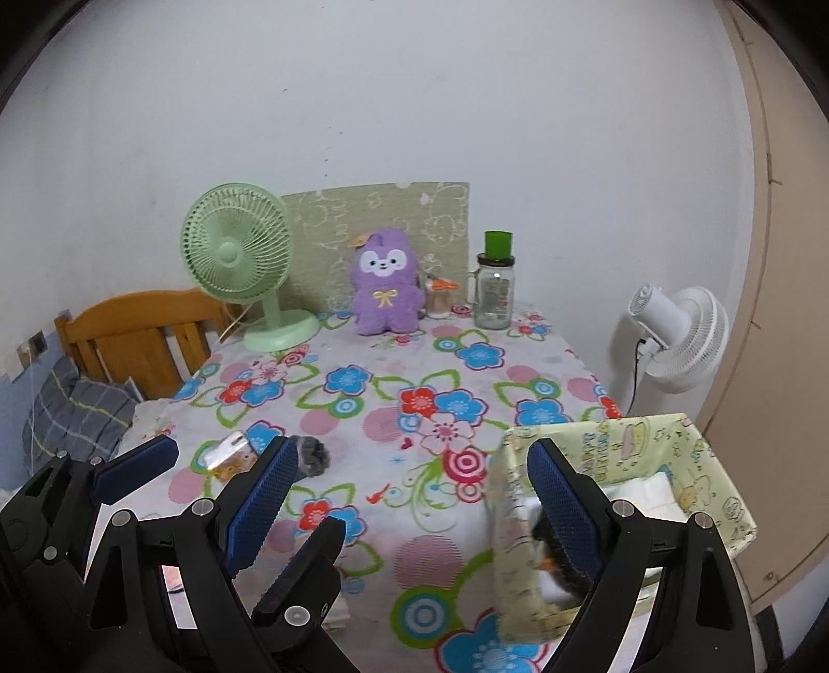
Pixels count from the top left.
In a frame centered on the snack packet at pixel (230, 456) with image x pointing right, is the x coordinate of the purple plush positive or negative?
a: positive
b: negative
a
A robot must accept the correct claim about distance to the camera. Which does it accept: the purple plush is nearer or the snack packet at pixel (230, 456) is nearer?
a: the purple plush is nearer
b: the snack packet is nearer
b
In pixel coordinates, is x of the purple plush minus x of the snack packet at pixel (230, 456) negative or positive?
a: negative
b: positive
b
Suppose the picture is drawn on a screen starting at its top row. Which shows up first, the snack packet at pixel (230, 456) or the purple plush?
a: the purple plush
b: the snack packet
a
